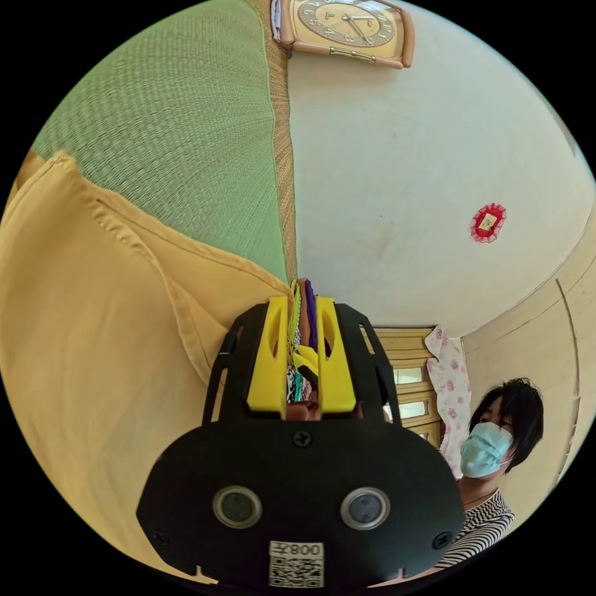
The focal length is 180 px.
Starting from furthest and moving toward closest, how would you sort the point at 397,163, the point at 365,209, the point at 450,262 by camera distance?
the point at 450,262 > the point at 365,209 > the point at 397,163

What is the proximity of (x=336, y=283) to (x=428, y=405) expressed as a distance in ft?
4.807

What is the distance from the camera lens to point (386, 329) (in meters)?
1.718

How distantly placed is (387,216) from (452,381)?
5.525 ft

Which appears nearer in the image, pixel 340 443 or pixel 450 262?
pixel 340 443

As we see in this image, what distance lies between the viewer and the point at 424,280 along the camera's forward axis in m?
1.064

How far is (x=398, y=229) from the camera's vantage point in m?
0.772

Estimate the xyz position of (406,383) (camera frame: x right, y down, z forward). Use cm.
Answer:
(105.4, 81.7, 142.1)

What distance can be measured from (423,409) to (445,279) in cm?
119.4

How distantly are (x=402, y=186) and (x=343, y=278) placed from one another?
0.647 m

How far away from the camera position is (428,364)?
1.427 m

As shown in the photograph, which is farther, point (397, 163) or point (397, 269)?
point (397, 269)

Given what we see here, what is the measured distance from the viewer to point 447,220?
0.664m

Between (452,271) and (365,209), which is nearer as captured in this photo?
(365,209)

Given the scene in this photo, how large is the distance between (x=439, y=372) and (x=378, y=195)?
1.711m

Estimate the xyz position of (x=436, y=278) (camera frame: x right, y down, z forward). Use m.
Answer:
(0.969, -0.148, 1.021)

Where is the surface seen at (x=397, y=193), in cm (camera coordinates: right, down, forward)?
(42.0, -45.2, 61.9)

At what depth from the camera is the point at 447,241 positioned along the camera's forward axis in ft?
2.507

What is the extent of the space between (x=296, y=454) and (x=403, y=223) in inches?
37.91

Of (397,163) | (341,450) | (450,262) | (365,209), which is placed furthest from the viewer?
(450,262)

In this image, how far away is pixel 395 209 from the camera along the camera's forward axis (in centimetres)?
68.5

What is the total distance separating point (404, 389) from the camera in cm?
138.7

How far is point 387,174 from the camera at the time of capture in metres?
0.560
